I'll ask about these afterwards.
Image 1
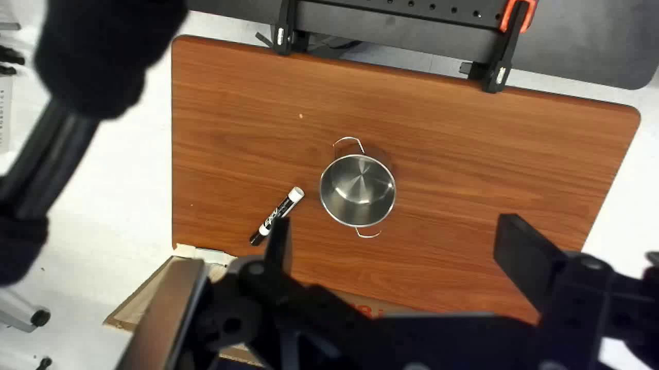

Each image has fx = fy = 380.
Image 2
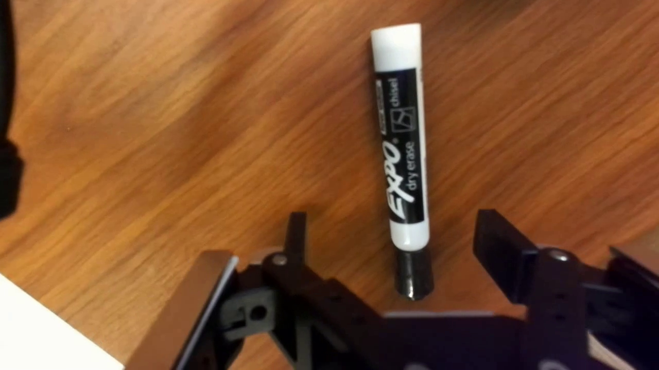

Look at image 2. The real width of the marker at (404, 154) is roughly 1.6 cm.
